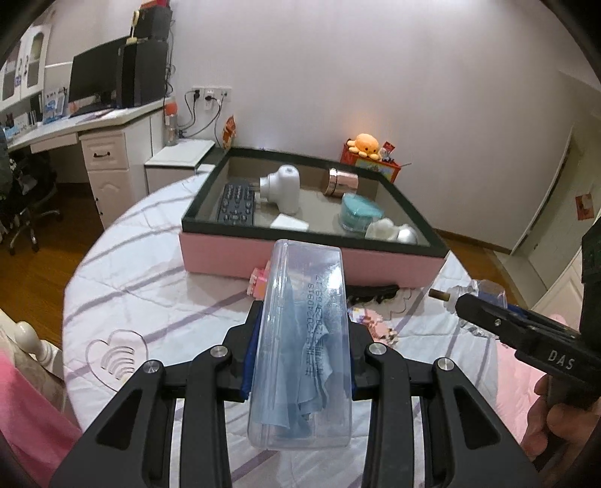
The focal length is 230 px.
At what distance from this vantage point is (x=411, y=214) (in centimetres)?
30.1

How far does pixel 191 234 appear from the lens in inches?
7.28

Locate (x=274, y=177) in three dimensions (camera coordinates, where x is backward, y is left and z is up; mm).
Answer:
(-301, 28, 94)

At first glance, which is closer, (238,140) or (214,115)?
(214,115)

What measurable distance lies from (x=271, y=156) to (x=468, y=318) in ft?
1.179

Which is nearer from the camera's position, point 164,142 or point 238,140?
point 164,142

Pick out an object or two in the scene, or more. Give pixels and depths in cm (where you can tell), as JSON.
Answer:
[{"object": "rose-gold cylinder", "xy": [340, 182], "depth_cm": 36.6}, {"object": "clear plastic case", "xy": [304, 345]}, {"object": "teal jar", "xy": [361, 212], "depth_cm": 29.8}, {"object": "black remote", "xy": [237, 205], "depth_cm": 28.2}]

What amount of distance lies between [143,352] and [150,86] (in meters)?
1.313

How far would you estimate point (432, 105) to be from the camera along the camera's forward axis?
1.135m

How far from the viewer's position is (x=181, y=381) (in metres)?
0.063

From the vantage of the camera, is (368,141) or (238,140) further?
(238,140)

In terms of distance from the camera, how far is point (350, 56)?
0.964m

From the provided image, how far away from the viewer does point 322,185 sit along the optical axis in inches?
15.62

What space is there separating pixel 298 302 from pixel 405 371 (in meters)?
0.048

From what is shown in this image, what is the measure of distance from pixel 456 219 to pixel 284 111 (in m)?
1.758

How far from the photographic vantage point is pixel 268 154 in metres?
0.369

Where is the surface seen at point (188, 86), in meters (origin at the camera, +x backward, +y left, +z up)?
(-1.020, 0.635, 0.957)

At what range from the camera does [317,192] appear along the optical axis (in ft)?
1.298
